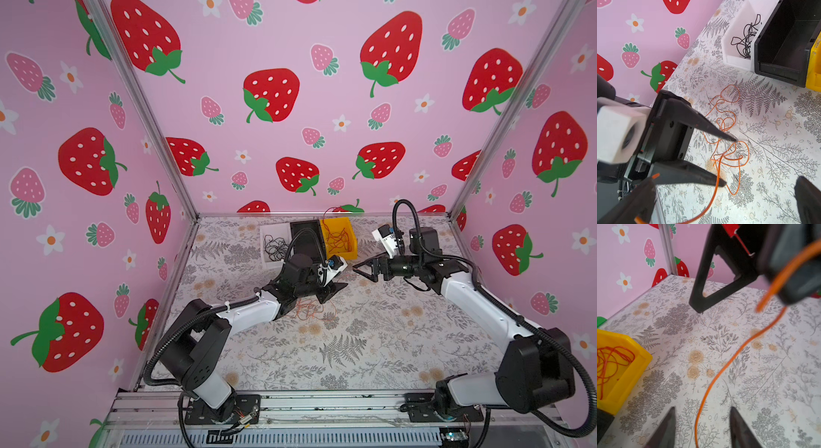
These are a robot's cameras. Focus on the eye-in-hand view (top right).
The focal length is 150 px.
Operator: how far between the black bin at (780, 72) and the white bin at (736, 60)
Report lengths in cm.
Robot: The distance is about 13.4 centimeters.
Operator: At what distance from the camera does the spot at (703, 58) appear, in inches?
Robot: 22.8 inches from the camera.
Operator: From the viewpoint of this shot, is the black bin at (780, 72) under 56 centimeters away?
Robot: Yes.
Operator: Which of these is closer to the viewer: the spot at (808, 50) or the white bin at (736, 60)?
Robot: That's the spot at (808, 50).
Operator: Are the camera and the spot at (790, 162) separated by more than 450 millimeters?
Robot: No.
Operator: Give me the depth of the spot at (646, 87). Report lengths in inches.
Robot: The camera is 29.8 inches from the spot at (646, 87).
